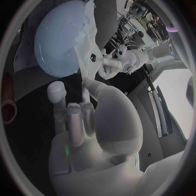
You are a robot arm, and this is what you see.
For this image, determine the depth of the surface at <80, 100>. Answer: 77.2 centimetres
